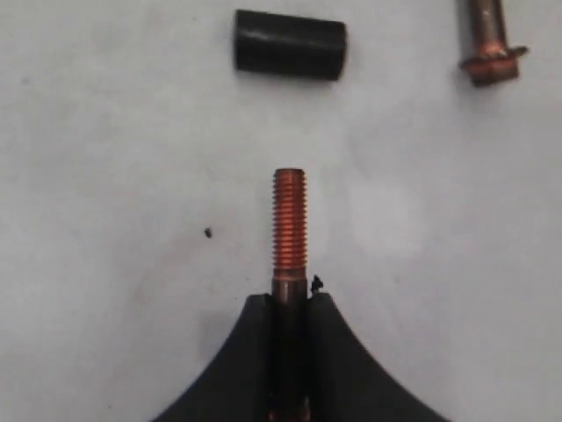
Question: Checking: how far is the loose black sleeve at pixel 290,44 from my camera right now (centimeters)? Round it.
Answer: Looks like 13 centimeters.

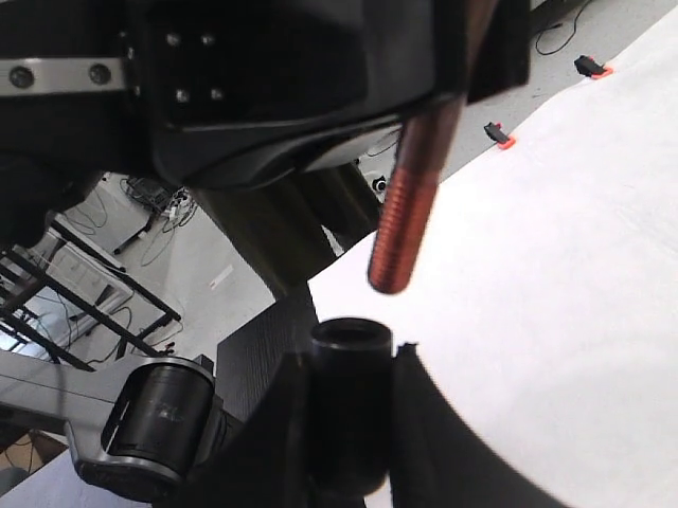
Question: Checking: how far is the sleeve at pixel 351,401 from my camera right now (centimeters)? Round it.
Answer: Looks like 10 centimeters.

